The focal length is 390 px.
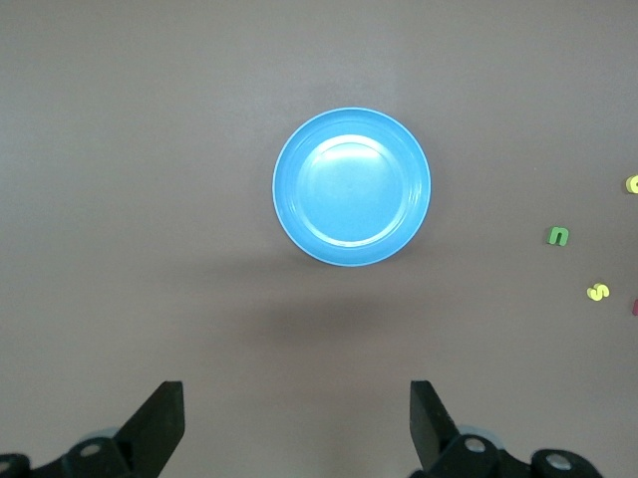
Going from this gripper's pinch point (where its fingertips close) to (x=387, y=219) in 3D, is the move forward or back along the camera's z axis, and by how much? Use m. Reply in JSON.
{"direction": "forward", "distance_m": 0.343}

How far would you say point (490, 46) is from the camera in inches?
18.74

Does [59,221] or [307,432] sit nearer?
[59,221]

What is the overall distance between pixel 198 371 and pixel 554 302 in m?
0.512

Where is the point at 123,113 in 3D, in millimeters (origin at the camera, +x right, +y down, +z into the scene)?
(-253, -166, 487)

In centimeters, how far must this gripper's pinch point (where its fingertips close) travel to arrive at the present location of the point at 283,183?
35.5

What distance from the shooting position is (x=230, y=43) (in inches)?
18.65

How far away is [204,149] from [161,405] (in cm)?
41.7

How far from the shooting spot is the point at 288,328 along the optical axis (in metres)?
0.540

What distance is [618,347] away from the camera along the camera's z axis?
0.549m

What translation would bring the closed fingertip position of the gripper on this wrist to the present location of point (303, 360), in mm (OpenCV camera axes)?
(-16, 105, 384)

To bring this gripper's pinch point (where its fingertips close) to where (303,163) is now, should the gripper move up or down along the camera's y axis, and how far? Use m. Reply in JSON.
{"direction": "up", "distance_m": 0.164}

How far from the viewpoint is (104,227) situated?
51.3 cm

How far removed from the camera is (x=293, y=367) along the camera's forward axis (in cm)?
55.0

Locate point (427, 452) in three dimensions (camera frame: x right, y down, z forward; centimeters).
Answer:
(3.4, 6.9, 12.6)

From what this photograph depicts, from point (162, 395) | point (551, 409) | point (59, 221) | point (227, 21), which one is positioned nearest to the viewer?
point (162, 395)

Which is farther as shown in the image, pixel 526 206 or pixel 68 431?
pixel 68 431

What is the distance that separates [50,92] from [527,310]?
0.694m

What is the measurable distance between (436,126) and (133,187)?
1.316ft

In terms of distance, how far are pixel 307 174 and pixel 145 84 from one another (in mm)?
233

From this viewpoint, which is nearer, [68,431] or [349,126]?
[349,126]

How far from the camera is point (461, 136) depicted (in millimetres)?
495

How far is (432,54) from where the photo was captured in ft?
1.566

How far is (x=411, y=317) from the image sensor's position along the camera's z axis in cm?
53.8

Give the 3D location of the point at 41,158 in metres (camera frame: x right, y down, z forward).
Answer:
(-0.364, -0.110, 0.497)

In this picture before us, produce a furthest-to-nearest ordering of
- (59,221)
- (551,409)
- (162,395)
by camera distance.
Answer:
(551,409) → (59,221) → (162,395)

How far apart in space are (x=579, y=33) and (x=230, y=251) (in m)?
0.520
